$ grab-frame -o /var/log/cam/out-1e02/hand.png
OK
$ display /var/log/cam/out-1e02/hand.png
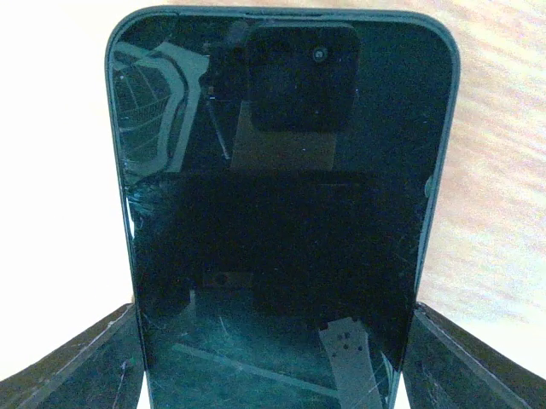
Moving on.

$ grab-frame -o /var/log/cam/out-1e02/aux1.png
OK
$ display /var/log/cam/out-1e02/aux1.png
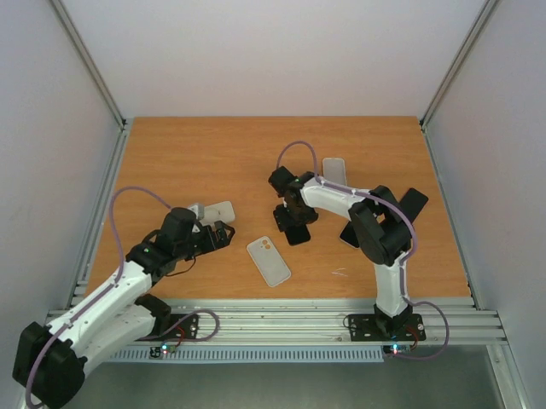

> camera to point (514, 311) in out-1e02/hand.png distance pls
9.5 centimeters
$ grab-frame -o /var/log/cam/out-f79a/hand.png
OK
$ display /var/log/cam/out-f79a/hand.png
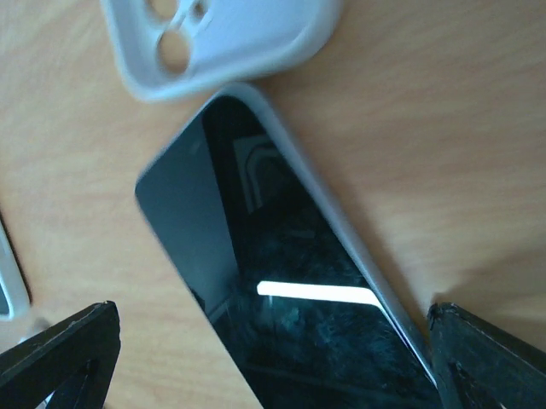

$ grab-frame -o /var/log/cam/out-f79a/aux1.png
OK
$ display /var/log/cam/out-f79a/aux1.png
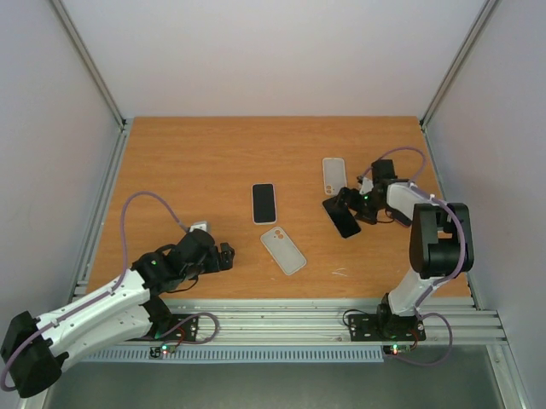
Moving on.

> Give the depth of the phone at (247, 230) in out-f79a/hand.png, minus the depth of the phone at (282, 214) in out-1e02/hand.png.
4.1 centimeters
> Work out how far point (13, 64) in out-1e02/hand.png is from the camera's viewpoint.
7.3 centimeters
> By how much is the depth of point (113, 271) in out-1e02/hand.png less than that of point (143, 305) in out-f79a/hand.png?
7.8 centimeters
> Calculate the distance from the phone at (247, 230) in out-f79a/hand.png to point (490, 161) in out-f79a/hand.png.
7.3 centimeters
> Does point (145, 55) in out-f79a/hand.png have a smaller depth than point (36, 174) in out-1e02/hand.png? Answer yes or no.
no
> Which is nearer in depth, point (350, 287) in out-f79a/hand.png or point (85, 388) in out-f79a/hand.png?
point (85, 388) in out-f79a/hand.png
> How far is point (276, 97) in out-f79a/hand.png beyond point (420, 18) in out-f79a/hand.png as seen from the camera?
2.4 centimeters
